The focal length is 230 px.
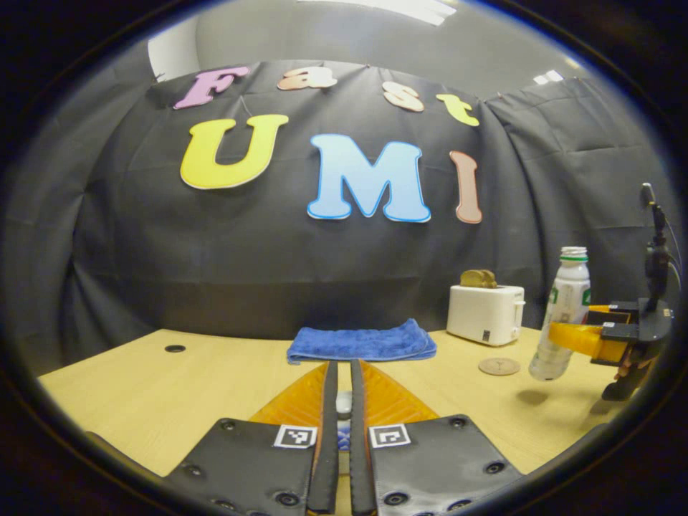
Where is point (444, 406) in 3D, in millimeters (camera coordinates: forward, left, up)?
(264, -162, -266)

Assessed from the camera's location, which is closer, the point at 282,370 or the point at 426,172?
the point at 282,370

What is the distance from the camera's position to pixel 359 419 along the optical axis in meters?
0.064

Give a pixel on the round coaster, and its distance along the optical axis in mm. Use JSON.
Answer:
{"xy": [499, 366], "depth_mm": 361}

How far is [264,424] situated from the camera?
0.056 m

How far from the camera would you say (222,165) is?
1.976ft

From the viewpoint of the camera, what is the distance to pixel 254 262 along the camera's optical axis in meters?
0.605

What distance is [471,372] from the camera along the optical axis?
0.371 m

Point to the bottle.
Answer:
(561, 307)

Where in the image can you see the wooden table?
[166, 387]

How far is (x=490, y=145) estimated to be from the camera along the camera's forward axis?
0.790 m

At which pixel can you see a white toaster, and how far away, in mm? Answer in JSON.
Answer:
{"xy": [485, 314], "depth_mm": 517}

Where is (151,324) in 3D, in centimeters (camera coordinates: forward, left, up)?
(55.3, 67.1, -25.6)

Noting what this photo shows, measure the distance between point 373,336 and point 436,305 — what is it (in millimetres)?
251

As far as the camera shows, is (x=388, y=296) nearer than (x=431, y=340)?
No

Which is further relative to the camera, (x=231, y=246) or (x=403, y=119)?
(x=403, y=119)

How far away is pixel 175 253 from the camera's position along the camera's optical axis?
22.24 inches

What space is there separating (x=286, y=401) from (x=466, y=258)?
783 mm

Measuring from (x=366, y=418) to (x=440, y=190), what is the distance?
807 millimetres

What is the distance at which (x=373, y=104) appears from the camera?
72.4 centimetres

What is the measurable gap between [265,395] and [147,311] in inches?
23.27

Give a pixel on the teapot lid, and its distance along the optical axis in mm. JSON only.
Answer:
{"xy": [344, 403], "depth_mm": 80}

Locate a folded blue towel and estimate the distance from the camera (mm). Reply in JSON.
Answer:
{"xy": [360, 342], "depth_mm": 538}
